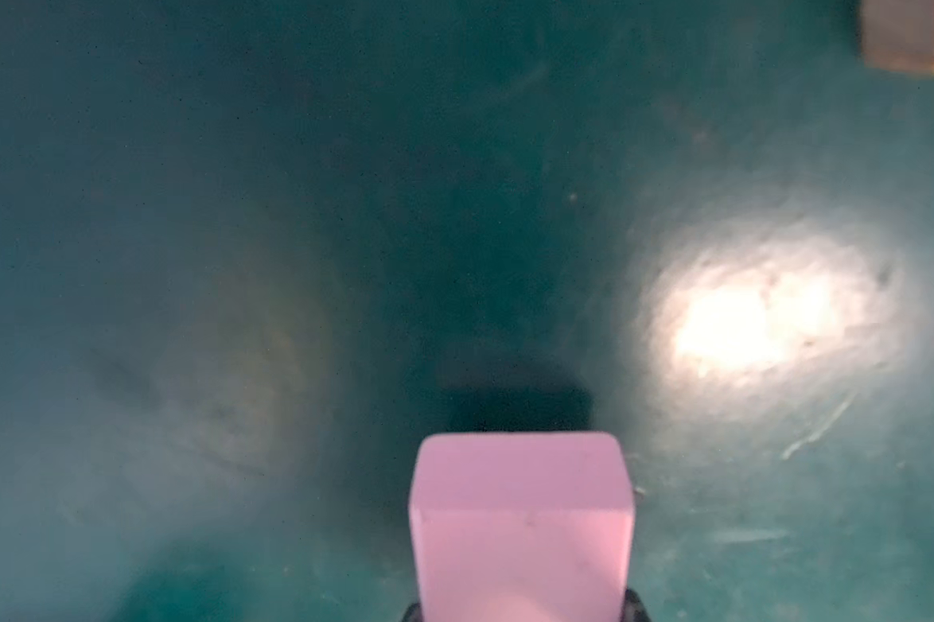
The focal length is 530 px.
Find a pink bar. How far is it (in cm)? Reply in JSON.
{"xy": [520, 502], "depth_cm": 7.2}
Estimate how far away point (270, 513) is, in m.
0.10
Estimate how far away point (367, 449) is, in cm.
9.3
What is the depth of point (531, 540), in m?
0.07
